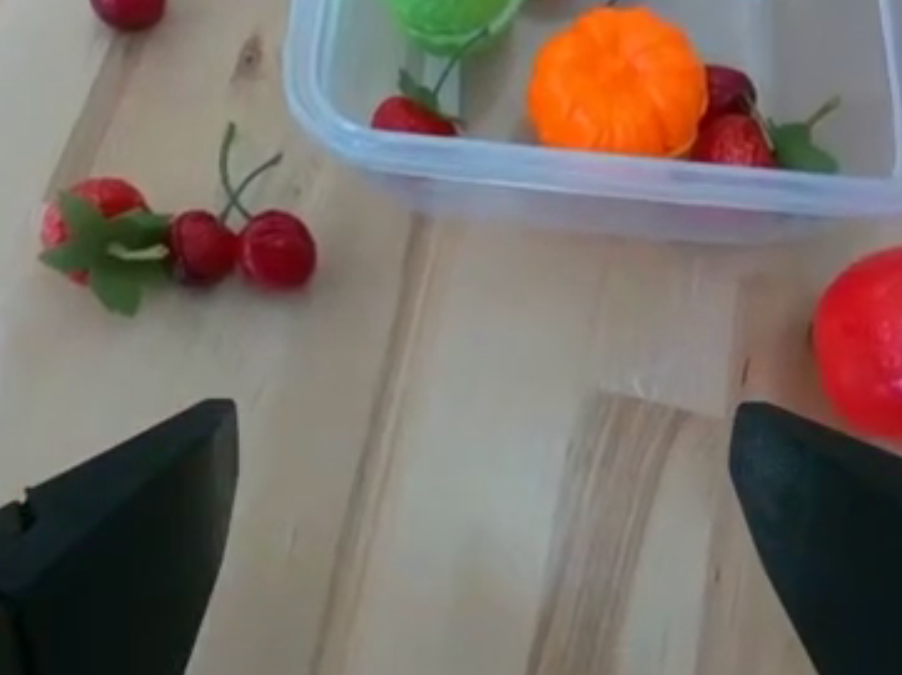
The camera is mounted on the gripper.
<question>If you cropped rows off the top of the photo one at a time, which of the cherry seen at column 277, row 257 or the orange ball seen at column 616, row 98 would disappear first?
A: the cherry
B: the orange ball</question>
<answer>B: the orange ball</answer>
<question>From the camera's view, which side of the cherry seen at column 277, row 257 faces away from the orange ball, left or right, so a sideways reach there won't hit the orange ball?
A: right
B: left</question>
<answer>B: left</answer>
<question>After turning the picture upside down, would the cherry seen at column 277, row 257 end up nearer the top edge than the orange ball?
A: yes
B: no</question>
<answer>A: yes</answer>
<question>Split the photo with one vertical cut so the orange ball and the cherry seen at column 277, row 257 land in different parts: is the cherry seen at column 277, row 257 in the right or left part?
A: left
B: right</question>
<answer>A: left</answer>
